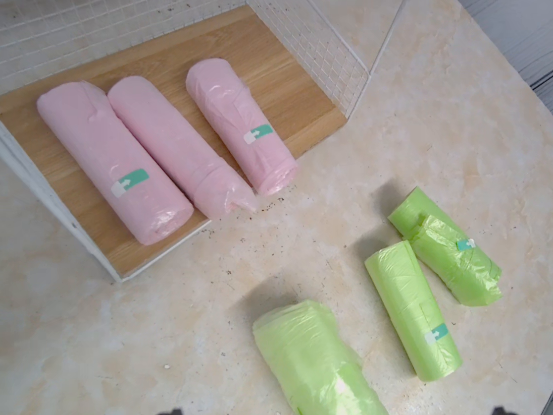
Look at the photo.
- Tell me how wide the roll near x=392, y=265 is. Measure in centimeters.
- approximately 4.8 cm
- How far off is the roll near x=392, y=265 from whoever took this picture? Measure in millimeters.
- approximately 334 mm
